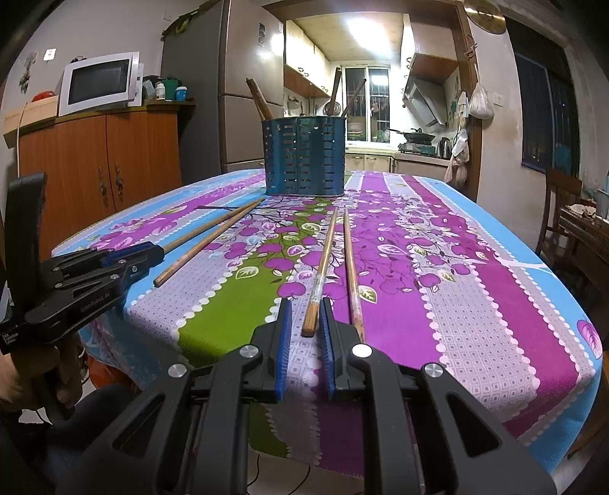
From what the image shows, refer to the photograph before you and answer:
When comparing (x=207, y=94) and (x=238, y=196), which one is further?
(x=207, y=94)

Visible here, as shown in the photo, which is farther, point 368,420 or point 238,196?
point 238,196

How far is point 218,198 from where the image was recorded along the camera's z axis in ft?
1.39

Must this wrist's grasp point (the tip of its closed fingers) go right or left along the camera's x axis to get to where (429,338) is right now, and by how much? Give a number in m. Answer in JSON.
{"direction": "right", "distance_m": 0.067}

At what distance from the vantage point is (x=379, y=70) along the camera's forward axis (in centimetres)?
272.5

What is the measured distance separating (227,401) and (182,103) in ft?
4.10

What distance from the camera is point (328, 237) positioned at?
225mm

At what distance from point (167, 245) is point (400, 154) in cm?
172.3

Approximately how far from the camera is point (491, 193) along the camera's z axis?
114.9 centimetres

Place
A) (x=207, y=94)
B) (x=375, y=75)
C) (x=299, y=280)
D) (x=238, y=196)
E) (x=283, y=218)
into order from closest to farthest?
(x=299, y=280) → (x=283, y=218) → (x=238, y=196) → (x=207, y=94) → (x=375, y=75)

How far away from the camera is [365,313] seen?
0.431ft

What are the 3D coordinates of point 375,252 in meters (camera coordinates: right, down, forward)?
(0.062, 0.000, 0.202)

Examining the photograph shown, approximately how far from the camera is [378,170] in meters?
2.94

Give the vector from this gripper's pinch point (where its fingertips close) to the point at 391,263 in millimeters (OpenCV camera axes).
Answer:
(69, -27, 54)

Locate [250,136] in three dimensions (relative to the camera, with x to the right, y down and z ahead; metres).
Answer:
(-0.288, -0.606, 1.095)

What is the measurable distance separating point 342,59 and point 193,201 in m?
3.75

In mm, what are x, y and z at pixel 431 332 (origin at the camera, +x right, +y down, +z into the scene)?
(70, 45, 112)

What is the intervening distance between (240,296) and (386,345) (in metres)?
0.10

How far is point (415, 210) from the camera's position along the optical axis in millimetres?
322

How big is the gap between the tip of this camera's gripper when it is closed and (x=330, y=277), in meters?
0.05

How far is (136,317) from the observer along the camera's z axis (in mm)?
124

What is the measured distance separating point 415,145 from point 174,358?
239.5 cm

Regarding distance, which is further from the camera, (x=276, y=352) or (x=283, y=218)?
(x=283, y=218)

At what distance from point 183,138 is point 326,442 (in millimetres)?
1375

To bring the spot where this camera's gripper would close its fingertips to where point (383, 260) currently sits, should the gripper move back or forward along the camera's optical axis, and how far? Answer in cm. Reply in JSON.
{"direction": "forward", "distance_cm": 6.0}

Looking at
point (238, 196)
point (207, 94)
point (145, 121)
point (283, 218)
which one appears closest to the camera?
point (283, 218)

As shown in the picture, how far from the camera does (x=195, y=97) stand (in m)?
0.92
